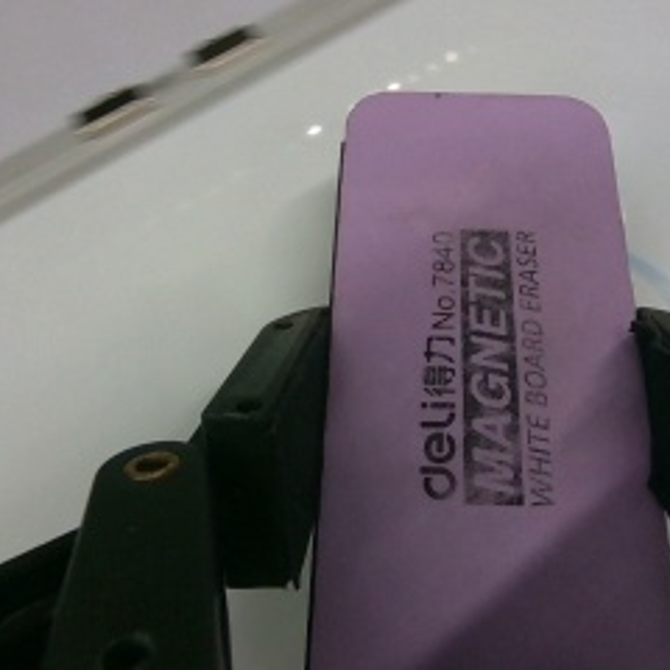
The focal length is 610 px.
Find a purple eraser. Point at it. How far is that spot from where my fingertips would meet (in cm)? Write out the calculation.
Where the fingertips would meet: pixel (476, 375), depth: about 11.4 cm
Purple eraser: pixel (492, 565), depth: about 7.8 cm
Ahead = object depth - fingertip depth = 7.8 - 11.4 = -3.6 cm
Right of the fingertips: about -0.1 cm
Down from the fingertips: about 2.2 cm
Total distance = sqrt(ahead^2 + right^2 + down^2) = sqrt((-3.6)^2 + (-0.1)^2 + 2.2^2) = 4.2 cm
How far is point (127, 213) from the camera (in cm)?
15.0
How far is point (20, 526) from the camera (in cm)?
12.2
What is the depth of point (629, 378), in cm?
8.8
